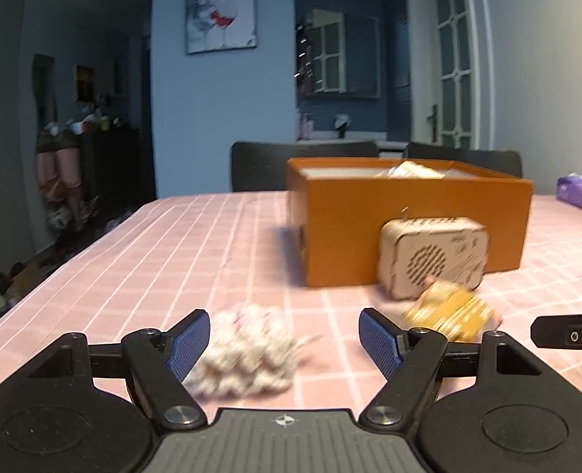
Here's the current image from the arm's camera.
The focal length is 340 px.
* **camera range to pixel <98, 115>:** 293 cm
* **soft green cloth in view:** No
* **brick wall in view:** No
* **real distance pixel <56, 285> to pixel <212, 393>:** 29 cm
